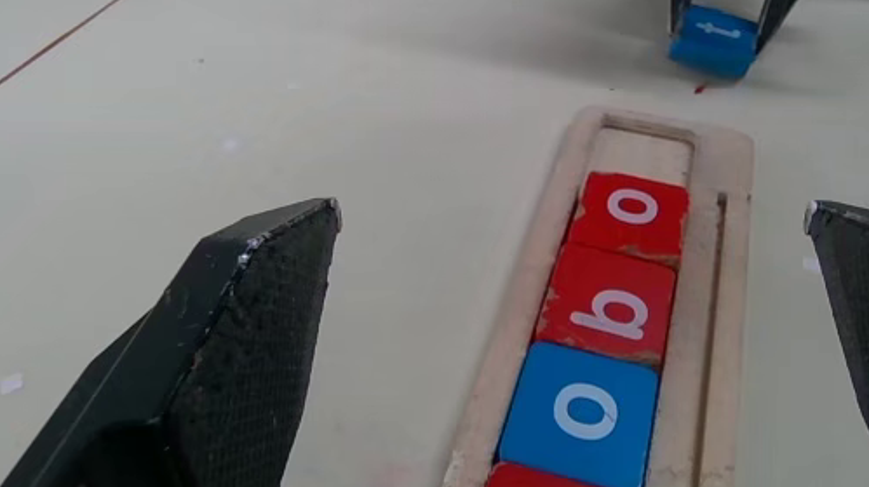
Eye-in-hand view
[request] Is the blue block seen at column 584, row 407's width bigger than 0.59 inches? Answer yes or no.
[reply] yes
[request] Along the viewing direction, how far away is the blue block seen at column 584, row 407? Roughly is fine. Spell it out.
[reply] six inches
